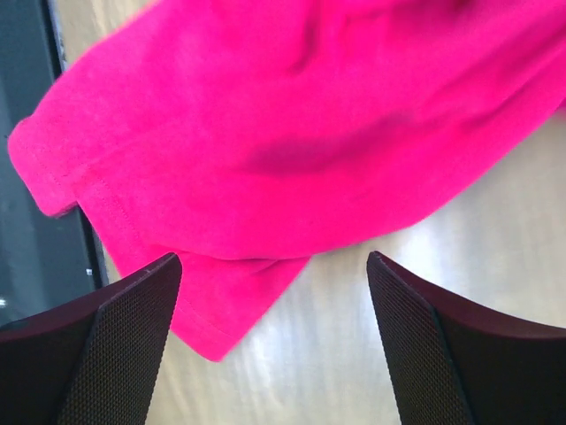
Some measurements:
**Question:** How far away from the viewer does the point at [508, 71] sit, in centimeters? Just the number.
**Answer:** 18.1

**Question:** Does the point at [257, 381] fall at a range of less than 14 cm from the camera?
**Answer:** no

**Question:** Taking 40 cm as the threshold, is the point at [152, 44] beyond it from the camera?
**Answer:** no

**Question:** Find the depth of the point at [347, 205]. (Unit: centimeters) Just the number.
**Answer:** 20.5

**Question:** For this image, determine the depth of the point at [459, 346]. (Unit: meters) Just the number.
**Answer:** 0.072

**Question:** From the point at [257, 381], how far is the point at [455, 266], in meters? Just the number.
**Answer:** 0.153

